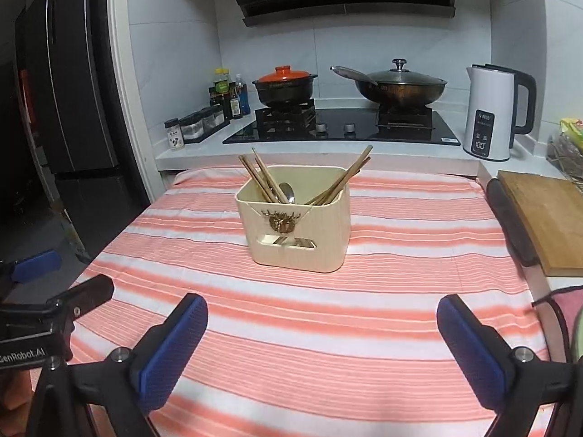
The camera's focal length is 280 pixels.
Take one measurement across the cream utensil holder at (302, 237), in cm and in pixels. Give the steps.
Actual span: about 18.0 cm
Opposite edges: (292, 268), (293, 166)
Span in pixels = sqrt((293 - 292)^2 + (268 - 166)^2) = 102 px
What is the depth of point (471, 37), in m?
0.891
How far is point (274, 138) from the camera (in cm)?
84.7
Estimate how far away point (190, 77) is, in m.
0.983
